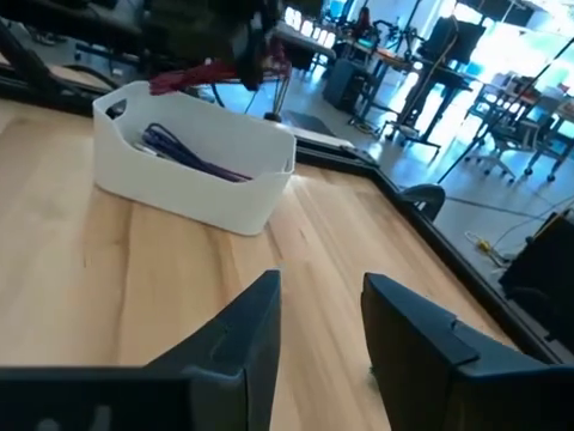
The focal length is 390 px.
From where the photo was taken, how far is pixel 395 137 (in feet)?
14.568

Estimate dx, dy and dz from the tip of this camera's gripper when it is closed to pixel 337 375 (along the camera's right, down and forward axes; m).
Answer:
(0.027, 0.101, 0.182)

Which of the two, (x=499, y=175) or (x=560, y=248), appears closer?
(x=560, y=248)

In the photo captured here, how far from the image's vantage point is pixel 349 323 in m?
0.344

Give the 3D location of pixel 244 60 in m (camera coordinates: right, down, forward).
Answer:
(-0.037, -0.134, 0.337)

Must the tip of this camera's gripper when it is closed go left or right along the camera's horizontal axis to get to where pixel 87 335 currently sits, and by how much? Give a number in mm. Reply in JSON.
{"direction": "left", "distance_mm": 138}

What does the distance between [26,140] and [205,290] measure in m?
0.268

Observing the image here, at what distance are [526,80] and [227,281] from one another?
17.110 feet

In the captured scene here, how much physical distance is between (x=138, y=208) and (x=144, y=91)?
0.149m

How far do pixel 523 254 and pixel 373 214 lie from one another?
2.070m

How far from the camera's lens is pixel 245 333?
0.226ft

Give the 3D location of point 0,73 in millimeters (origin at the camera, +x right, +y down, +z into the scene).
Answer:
(-352, -174, 476)

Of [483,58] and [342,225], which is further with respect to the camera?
[483,58]

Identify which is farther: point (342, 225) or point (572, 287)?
point (572, 287)

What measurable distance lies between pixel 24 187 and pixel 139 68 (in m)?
0.272

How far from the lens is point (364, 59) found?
4.515m

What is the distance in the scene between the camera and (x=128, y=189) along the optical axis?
37.8 centimetres

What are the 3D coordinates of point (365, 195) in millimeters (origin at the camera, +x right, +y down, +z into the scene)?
(124, -31, 617)

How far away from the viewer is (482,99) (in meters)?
4.371

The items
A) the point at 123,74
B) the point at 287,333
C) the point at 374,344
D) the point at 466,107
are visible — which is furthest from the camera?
the point at 466,107

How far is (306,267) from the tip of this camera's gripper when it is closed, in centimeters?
28.7

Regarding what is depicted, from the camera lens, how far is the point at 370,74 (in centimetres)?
444.8

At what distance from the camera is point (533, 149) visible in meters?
4.516

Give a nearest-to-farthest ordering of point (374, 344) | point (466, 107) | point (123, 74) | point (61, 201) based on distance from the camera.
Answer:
point (374, 344), point (61, 201), point (123, 74), point (466, 107)

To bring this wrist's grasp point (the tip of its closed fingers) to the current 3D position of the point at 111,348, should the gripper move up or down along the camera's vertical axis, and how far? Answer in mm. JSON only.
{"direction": "down", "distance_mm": 65}

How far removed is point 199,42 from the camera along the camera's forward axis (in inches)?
11.49

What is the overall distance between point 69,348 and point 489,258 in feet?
9.585
